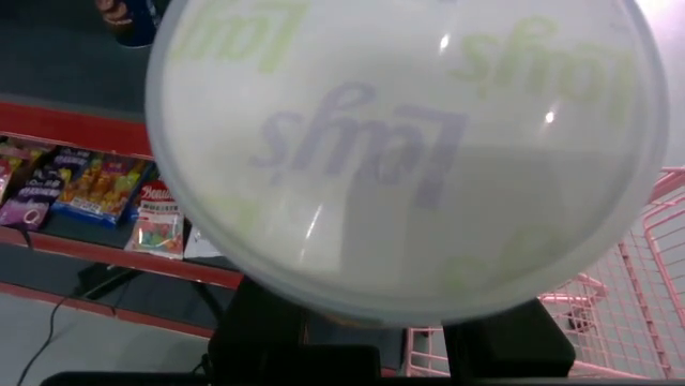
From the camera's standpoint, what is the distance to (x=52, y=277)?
111.0 centimetres

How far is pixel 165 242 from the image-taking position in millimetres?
741

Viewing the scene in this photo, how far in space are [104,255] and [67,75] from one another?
470 mm

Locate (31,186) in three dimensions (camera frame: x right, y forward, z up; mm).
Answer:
(-712, 820, 25)

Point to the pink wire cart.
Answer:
(632, 311)

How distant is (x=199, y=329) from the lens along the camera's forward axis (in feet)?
3.444

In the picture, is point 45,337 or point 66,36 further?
point 45,337

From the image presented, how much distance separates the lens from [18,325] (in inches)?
45.02

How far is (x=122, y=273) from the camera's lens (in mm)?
1109

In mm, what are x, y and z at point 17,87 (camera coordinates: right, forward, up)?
(-373, 412, 127)

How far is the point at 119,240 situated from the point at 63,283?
1.793 ft

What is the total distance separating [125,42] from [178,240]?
1.381ft

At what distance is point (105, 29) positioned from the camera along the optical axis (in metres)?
0.486

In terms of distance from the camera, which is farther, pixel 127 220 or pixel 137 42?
pixel 127 220

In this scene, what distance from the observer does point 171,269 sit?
0.749 metres

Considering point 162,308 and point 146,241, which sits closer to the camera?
point 146,241

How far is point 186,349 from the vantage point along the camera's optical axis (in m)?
1.099

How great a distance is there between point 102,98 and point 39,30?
0.207 meters
